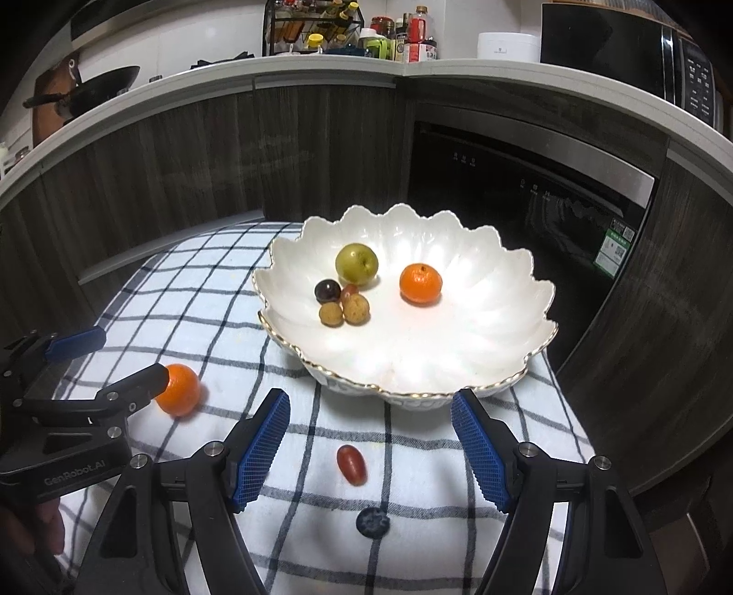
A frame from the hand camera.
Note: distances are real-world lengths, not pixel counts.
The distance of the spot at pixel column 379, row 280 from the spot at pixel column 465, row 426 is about 25 cm.
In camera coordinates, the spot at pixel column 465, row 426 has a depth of 10 cm.
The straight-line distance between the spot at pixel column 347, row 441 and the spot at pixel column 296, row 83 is 69 cm.
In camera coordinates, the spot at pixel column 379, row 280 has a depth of 34 cm.
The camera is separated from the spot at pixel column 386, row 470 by 18 cm.
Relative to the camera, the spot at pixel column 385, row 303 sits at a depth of 31 cm.
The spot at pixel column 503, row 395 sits 22 cm from the camera.
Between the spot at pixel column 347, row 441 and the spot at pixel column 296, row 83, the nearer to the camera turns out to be the spot at pixel column 347, row 441.
